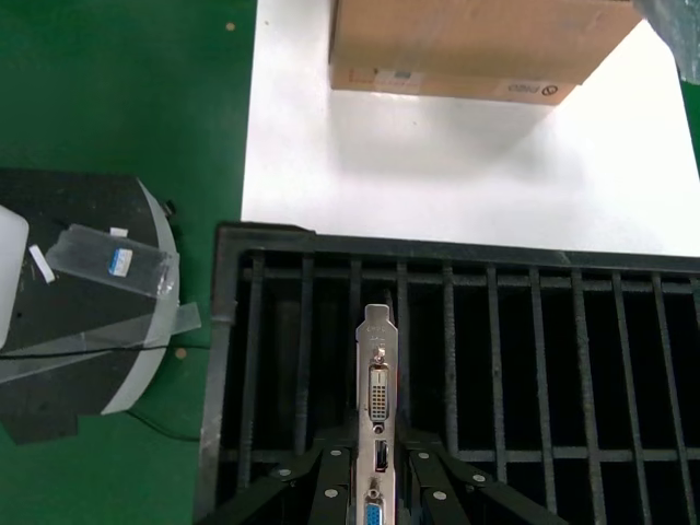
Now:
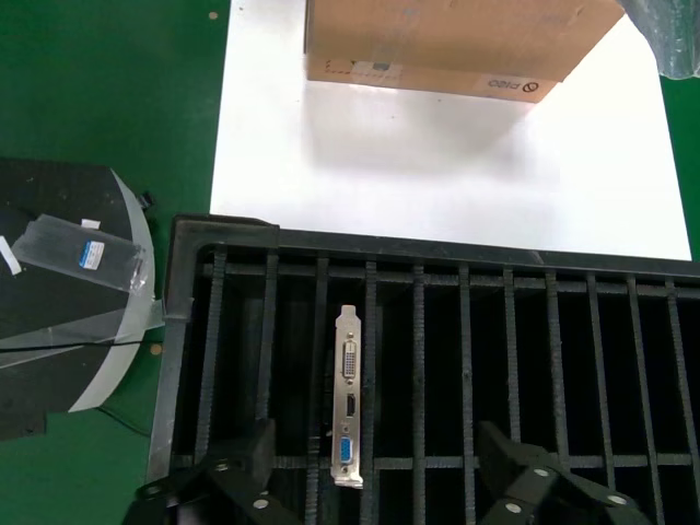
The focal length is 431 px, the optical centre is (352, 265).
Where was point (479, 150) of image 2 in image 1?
[500, 153]
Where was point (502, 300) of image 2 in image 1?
[529, 299]
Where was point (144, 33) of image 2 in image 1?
[165, 46]
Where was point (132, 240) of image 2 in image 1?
[159, 247]
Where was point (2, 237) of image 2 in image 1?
[36, 247]
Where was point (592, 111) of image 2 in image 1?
[611, 111]
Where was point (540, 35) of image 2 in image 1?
[560, 40]
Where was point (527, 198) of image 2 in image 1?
[549, 199]
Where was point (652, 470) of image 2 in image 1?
[682, 464]
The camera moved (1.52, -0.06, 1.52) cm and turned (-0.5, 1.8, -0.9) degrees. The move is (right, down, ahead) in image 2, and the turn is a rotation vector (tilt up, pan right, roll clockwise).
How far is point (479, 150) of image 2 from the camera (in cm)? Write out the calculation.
Same point in image 1: (500, 153)
Lens distortion: small
Without the rotation = (500, 153) rotated by (0.5, -1.8, 0.9) degrees = (487, 152)
Parallax in x = 487 - 479 = 8 px, too small to triangulate
Estimated depth: about 52.9 cm
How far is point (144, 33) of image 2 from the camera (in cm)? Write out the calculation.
Same point in image 1: (165, 46)
Lens distortion: small
Without the rotation = (165, 46) rotated by (0.5, -1.8, 0.9) degrees = (151, 35)
Parallax in x = 151 - 144 = 7 px, too small to triangulate
Estimated depth: about 127.0 cm
